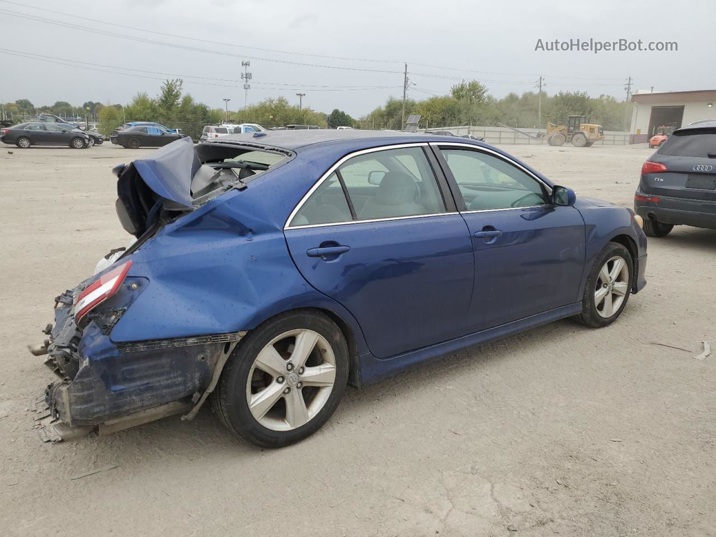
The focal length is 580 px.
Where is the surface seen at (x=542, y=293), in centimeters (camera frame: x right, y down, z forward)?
(133, 18, 417)

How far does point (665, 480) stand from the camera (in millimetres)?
2811

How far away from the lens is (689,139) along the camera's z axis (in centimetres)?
755

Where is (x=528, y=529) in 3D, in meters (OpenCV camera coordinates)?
(0.73, 1.12, 2.47)

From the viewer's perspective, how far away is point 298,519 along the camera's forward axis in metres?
2.51

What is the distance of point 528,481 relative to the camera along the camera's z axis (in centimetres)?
279

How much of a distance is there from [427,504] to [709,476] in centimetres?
144

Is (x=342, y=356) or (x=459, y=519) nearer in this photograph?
(x=459, y=519)

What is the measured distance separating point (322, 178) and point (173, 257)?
0.93 metres

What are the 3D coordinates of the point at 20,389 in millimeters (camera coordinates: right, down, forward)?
(-2084, 745, 3570)

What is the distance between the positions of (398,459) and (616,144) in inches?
2640

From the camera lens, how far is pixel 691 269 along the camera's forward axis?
267 inches

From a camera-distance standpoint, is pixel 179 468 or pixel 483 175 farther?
pixel 483 175

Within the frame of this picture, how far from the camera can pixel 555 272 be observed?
13.8 feet

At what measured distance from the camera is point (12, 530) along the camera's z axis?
2.40 metres

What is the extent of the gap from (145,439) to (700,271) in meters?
6.31

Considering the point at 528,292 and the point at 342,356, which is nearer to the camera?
the point at 342,356

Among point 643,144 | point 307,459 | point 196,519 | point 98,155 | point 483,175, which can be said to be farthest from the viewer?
point 643,144

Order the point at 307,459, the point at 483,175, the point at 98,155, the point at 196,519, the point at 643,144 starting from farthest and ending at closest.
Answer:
the point at 643,144, the point at 98,155, the point at 483,175, the point at 307,459, the point at 196,519

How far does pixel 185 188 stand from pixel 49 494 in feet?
5.27

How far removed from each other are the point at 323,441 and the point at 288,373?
47cm

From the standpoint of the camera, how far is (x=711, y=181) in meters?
7.09

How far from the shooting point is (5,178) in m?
14.7
